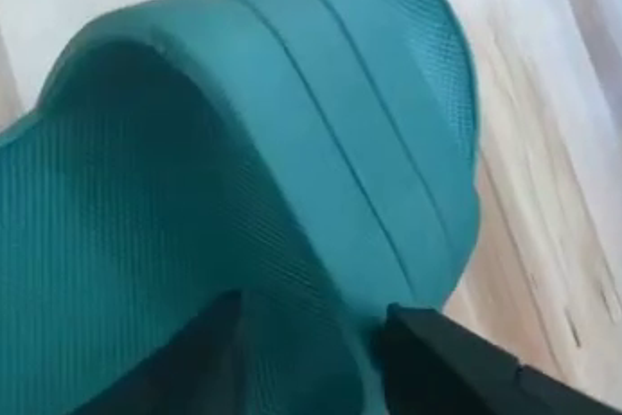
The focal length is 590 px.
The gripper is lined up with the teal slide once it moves 14 mm to the left and 29 mm up.
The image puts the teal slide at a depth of 103 mm.
